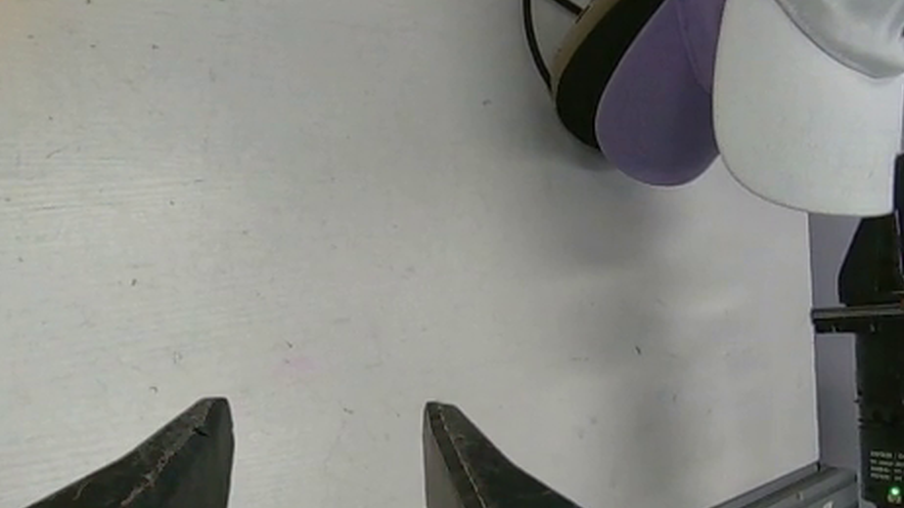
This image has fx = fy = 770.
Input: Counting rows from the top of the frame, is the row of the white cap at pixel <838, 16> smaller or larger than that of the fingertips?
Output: Smaller.
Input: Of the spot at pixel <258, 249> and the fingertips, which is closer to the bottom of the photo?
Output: The fingertips.
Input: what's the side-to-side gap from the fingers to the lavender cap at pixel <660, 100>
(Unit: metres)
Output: 0.192 metres to the right.
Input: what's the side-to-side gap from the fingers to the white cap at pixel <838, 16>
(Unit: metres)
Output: 0.243 metres to the right.
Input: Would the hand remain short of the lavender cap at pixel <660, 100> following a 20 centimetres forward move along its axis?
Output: Yes.
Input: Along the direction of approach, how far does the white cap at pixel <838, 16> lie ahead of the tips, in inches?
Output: 11.0 inches.
